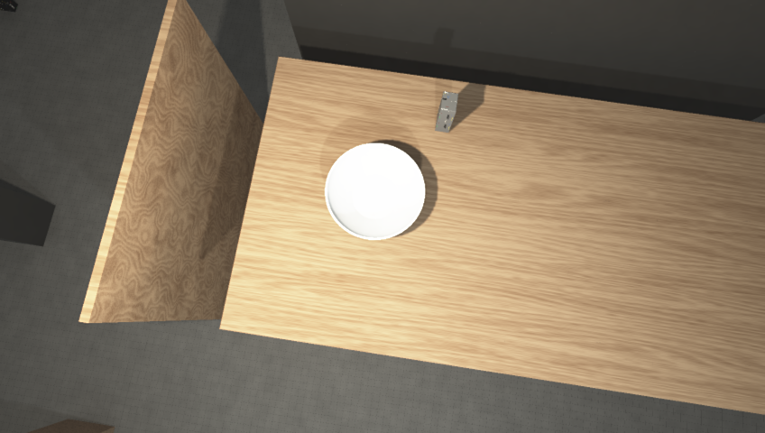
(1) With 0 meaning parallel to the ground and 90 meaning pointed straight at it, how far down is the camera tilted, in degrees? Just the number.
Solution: 78
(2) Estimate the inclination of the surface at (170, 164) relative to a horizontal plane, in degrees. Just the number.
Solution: 90
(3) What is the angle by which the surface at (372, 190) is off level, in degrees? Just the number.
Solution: 0
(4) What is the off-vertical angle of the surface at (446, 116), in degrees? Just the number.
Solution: 0
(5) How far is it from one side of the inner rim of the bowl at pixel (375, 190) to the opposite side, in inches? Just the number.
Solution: 9.2
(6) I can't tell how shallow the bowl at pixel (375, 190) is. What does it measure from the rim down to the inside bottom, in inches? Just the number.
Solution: 2.4
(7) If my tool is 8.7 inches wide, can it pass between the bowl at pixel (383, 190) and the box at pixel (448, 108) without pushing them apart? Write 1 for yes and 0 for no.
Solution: 0
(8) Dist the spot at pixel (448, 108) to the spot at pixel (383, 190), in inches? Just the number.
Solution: 10.2
